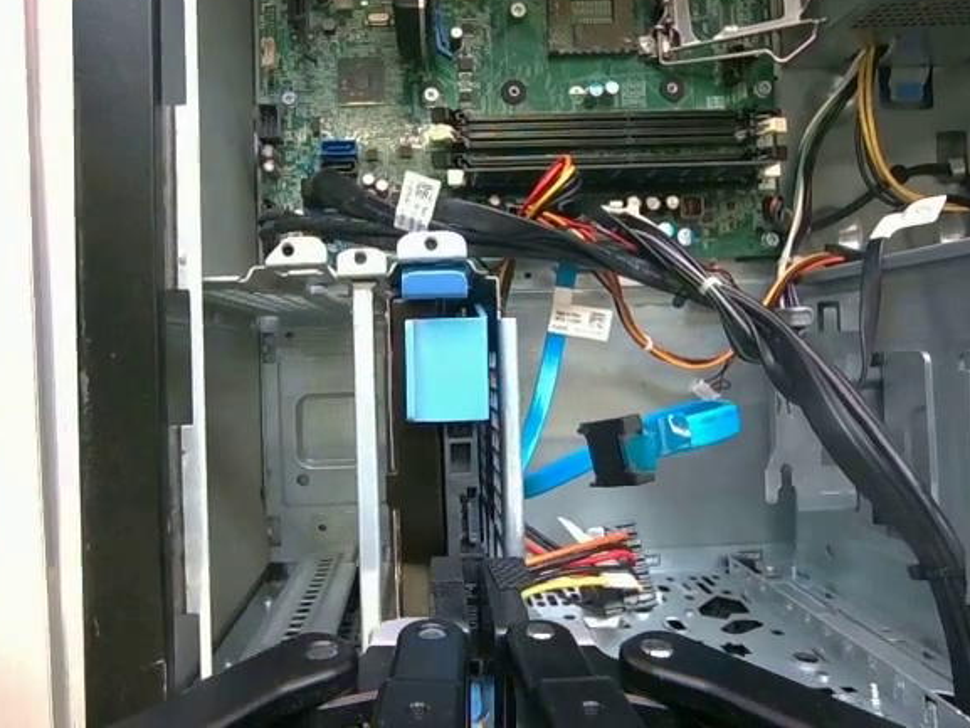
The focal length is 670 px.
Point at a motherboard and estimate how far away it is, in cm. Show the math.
Position in the image: (463, 54)
Edge pixels: (258, 89), (775, 89)
Size in pixels = 775 - 258 = 517 px
Actual size: about 24.3 cm
Depth = focal length * actual size / size in pixels = 670 * 24.3 / 517 = 31.5 cm
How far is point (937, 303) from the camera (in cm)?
21.9
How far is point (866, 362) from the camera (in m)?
0.235
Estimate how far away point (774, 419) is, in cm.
26.9
